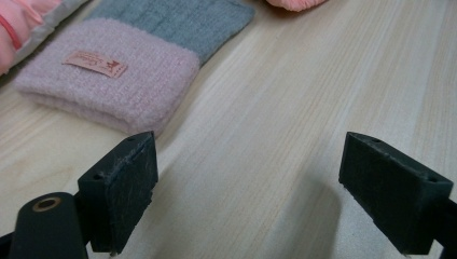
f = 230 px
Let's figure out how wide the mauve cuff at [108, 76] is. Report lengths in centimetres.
roughly 7.4 cm
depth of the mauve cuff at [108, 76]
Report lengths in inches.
roughly 4.3 in
